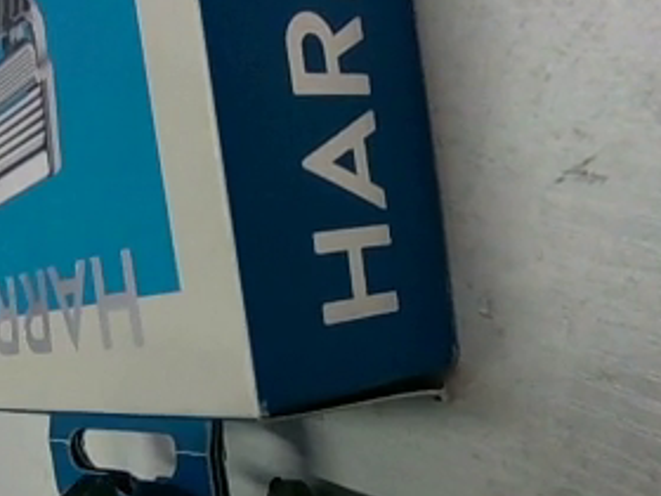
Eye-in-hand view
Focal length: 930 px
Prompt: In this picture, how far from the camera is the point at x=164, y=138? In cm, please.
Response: Roughly 10.8 centimetres.

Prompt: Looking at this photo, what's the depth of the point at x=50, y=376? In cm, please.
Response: The depth is 13.4 centimetres.

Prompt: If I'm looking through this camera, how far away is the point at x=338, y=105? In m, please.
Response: Roughly 0.112 metres from the viewpoint.

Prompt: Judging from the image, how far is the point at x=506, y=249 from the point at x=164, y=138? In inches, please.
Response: Roughly 1.7 inches in a straight line.

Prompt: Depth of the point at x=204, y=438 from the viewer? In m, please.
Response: 0.133 metres, roughly.

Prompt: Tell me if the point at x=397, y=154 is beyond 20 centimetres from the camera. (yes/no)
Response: No

